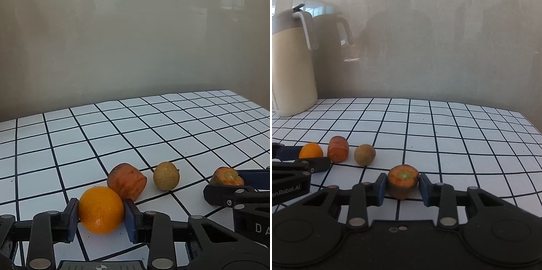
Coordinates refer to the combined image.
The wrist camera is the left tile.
Under 0.097 m from the camera, the small brownish-green fruit at (166, 176)? True or false?
Answer:
false
camera to the white grid table at (51, 156) longer than camera to the orange at (101, 209)? True or false?
Answer:
true
Work out how far the stub at (226, 176) is from the camera's viewpoint. Use a full sentence.
Answer:
Looking through the camera, the stub at (226, 176) is about 0.181 m away.
From the camera's point of view, which is nearer: pixel (216, 47) or pixel (245, 193)? Use a full sentence.
Answer:
Between pixel (216, 47) and pixel (245, 193), the lens is nearest to pixel (245, 193).
does pixel (32, 125) sit further than 0.2 m away from the lens
True or false?
Answer:
true
Distance of pixel (21, 113) from the lens? Use a full sentence.
Answer:
The distance between the lens and pixel (21, 113) is 0.343 m.
Where along the depth axis is pixel (53, 7), counting from the camera? Use a full sentence.
Answer:
The image puts pixel (53, 7) at a depth of 0.289 m.
